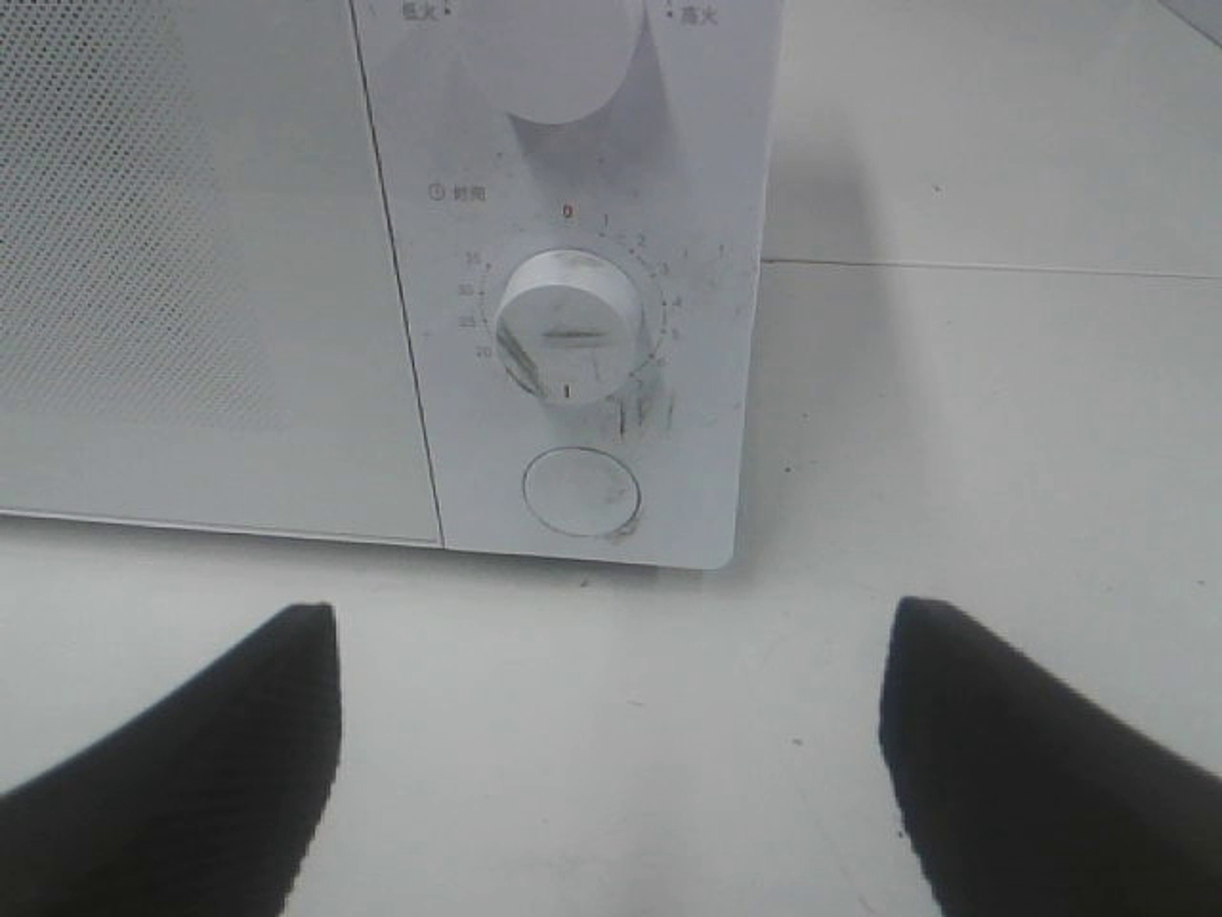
How far apart, point to point, are the timer knob at pixel (566,331) and the round button at pixel (577,488)?
6.6 cm
Would you say the round button is wider than 6 cm? True or false?
false
distance from camera to the round button?
28.3 cm
How much distance separates the camera from the timer knob?
23.2 cm
